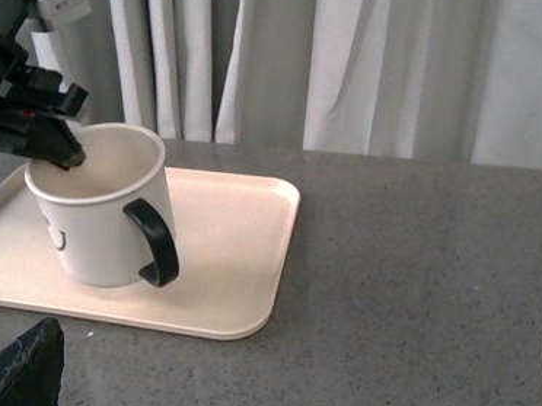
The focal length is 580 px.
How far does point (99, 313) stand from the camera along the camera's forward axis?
433 mm

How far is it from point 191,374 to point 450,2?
427 mm

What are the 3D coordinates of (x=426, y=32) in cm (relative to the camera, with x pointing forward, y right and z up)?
(57.9, 15.3, 16.9)

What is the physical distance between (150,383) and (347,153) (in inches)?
14.94

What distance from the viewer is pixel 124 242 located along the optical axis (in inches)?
15.82

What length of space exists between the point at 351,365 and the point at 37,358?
0.343m

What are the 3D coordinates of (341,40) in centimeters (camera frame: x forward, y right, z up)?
(58.0, 7.0, 16.2)

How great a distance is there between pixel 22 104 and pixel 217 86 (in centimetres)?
33.4

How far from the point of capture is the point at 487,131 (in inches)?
24.71

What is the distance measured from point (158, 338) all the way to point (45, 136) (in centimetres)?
16.5

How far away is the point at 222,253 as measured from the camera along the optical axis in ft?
1.676

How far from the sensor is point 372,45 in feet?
1.904

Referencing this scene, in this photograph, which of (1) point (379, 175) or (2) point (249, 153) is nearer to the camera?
(1) point (379, 175)

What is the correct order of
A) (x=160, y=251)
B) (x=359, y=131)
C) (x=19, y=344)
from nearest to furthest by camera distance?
1. (x=19, y=344)
2. (x=160, y=251)
3. (x=359, y=131)

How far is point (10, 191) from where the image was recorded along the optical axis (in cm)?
59.4

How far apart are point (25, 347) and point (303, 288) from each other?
0.395 m

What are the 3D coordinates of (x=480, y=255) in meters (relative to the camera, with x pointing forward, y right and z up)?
(0.514, 0.184, -0.046)

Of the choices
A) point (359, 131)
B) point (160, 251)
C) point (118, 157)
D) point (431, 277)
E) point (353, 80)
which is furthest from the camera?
point (359, 131)

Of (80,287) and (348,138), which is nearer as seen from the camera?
(80,287)

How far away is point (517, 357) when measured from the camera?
41.2 centimetres

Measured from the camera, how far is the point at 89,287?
46.9cm

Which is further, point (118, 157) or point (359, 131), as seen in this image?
point (359, 131)

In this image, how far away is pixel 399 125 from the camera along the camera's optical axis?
2.122 feet
